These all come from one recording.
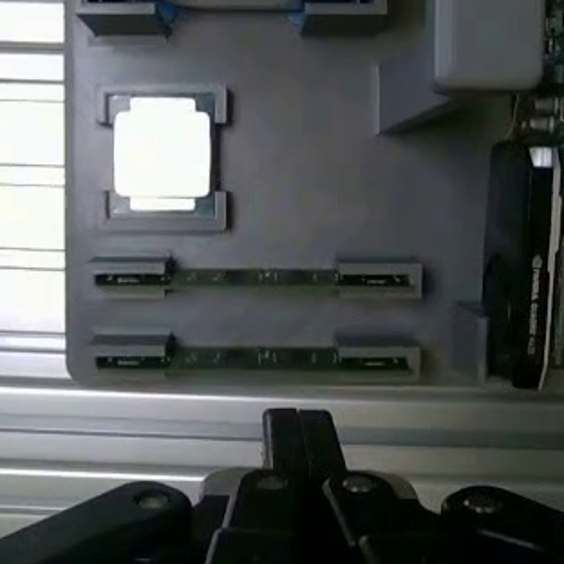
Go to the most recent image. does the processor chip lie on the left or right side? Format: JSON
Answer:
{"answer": "left"}
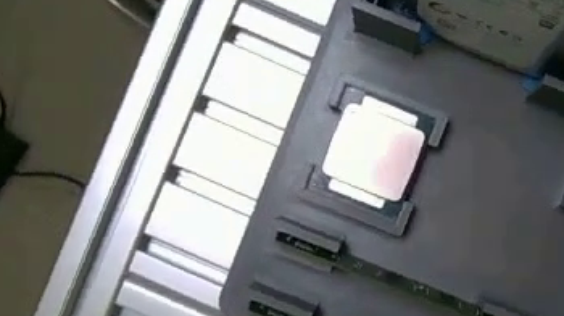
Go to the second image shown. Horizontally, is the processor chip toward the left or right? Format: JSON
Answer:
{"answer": "right"}
